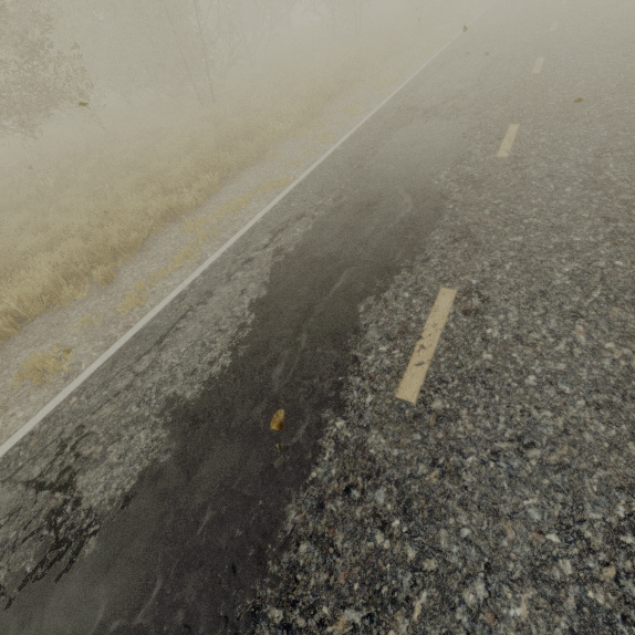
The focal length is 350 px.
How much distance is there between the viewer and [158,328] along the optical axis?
15.1 feet

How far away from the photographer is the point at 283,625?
2173mm

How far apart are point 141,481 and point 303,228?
13.2ft

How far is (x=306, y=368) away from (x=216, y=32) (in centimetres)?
2802

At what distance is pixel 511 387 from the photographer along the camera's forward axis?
297 centimetres

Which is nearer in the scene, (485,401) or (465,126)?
(485,401)

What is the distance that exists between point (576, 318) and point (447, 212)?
2309 millimetres

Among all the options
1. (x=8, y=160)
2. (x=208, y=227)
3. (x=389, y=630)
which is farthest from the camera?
(x=8, y=160)

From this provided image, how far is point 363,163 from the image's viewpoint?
6975 mm

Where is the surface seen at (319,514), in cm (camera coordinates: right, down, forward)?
(1, 140, 256)

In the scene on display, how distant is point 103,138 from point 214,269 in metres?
11.7

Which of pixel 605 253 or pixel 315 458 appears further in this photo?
pixel 605 253

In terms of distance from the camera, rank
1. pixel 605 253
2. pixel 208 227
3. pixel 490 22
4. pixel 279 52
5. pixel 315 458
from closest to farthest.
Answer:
pixel 315 458, pixel 605 253, pixel 208 227, pixel 490 22, pixel 279 52

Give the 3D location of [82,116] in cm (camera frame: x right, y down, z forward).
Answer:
(-1183, -1013, 1740)

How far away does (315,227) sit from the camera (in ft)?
18.2

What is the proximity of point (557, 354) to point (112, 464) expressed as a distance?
160 inches

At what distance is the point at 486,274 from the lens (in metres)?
3.96

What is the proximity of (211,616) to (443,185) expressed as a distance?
19.2ft

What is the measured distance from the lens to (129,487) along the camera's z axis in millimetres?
3031

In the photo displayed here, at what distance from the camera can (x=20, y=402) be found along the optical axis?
4.37 metres

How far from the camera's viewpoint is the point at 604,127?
593cm

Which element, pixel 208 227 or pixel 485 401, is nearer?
pixel 485 401

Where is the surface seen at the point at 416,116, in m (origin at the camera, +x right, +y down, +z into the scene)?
(2.34, -4.77, 8.27)
